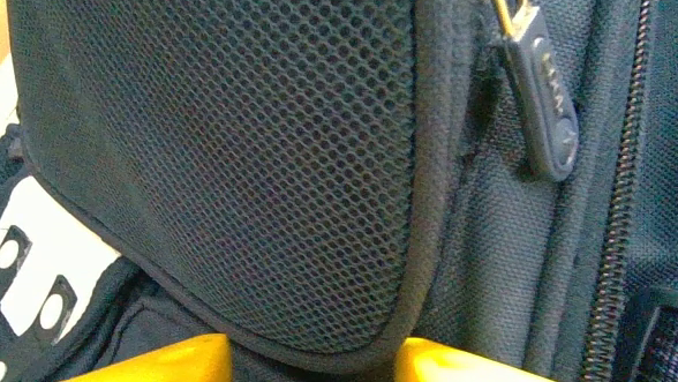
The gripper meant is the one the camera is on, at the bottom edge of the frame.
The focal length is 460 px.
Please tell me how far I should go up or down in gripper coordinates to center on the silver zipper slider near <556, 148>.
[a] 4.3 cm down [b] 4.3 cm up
[b]
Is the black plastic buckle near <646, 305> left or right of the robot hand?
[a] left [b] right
[b]
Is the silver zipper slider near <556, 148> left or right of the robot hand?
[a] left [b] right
[b]
